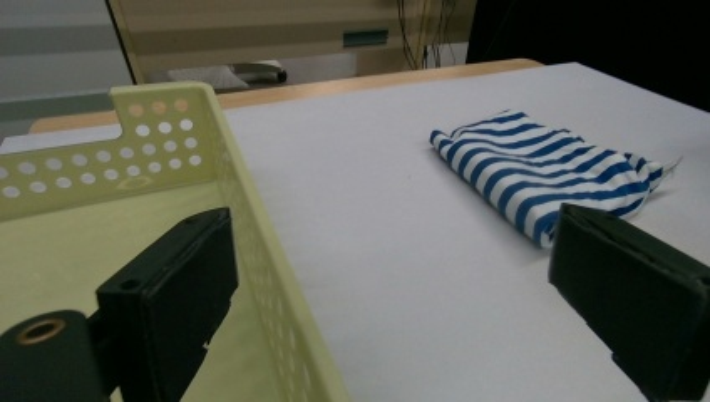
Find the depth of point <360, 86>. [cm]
Roughly 55.0 cm

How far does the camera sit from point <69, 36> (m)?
Roughly 1.089 m

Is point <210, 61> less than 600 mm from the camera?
No

